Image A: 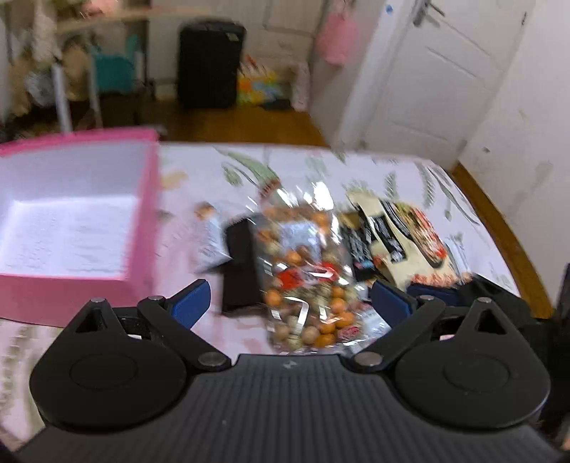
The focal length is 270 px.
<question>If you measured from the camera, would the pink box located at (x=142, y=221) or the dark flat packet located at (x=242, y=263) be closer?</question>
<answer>pink box</answer>
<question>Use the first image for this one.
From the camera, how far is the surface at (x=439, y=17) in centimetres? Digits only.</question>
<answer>84.6</answer>
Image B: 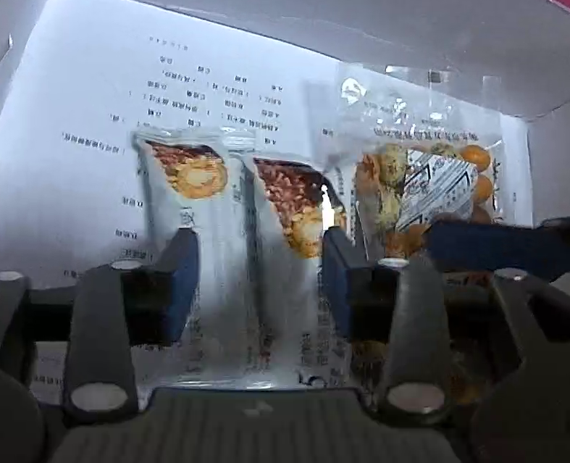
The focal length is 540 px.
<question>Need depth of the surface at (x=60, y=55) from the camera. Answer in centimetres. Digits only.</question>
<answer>20.1</answer>
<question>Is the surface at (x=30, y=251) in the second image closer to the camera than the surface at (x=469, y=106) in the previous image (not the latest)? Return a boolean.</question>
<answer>True</answer>
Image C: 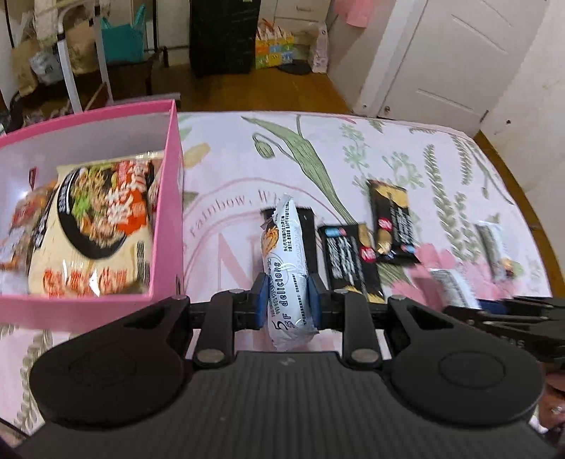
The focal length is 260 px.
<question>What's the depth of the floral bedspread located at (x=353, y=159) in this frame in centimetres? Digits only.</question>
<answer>37.9</answer>
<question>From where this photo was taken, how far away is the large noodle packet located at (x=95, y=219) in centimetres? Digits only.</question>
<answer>18.5</answer>
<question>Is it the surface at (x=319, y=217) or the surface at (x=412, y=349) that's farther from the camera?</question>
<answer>surface at (x=319, y=217)</answer>
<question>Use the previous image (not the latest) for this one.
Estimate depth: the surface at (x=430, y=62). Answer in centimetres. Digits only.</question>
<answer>24.4</answer>
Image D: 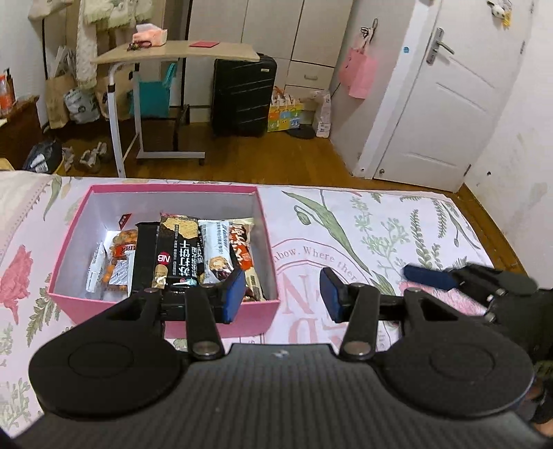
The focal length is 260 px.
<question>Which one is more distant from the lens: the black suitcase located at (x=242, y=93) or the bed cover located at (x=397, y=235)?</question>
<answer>black suitcase</answer>
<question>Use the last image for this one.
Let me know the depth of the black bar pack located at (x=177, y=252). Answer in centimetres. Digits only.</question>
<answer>29.6</answer>
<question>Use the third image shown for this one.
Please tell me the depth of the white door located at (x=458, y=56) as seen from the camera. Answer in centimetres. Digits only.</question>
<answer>95.9</answer>
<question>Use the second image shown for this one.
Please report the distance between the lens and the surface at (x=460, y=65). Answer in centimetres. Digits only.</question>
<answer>24.4</answer>
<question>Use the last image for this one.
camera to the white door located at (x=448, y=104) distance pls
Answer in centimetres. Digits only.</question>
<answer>118.8</answer>
